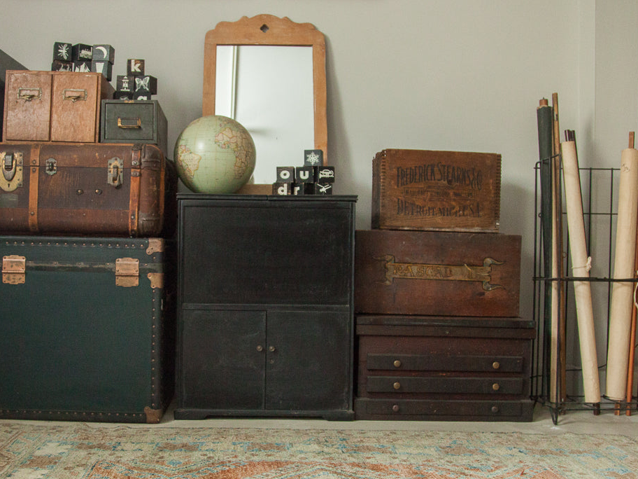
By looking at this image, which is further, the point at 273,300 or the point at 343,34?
the point at 343,34

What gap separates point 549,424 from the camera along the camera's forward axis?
118 inches

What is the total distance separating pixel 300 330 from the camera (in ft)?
9.35

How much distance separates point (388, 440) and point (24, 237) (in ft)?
6.02

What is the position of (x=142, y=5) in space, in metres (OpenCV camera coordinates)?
(-1.04, -1.36, 3.50)

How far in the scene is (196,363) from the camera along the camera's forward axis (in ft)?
9.14

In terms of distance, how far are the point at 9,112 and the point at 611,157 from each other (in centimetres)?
319

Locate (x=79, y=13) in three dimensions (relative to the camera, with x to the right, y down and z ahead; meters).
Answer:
(-1.40, -1.32, 3.46)

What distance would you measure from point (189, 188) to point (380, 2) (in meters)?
1.64

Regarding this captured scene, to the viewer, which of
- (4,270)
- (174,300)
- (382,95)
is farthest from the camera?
(382,95)

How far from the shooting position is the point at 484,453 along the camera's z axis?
2435 mm

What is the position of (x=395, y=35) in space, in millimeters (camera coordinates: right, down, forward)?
(432, -1186, 3664)

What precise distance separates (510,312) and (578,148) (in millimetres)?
1142

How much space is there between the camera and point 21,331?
263 cm

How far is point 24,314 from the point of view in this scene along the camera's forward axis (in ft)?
8.63

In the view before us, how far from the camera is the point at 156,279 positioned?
271 centimetres

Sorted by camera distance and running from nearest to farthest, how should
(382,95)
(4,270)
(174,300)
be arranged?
(4,270), (174,300), (382,95)

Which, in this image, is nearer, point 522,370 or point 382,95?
point 522,370

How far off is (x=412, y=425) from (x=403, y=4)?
2367 millimetres

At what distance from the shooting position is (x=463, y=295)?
10.3 ft

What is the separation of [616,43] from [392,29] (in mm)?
1226

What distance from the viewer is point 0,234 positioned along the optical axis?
2709 millimetres

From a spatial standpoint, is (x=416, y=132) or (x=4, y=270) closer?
(x=4, y=270)
